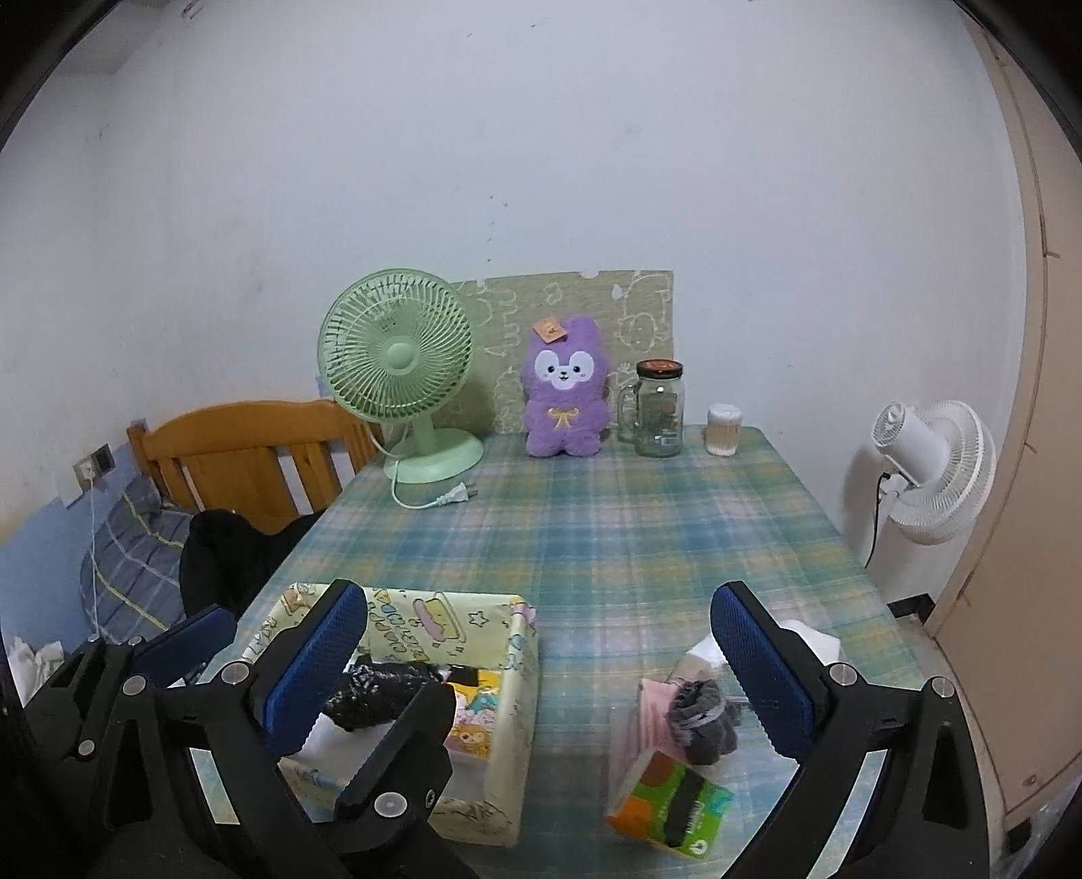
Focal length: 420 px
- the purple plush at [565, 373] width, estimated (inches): 5.0
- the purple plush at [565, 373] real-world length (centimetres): 21.1
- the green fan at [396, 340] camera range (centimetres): 49.2
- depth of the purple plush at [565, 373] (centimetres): 62.6
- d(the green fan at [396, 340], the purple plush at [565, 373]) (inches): 10.2
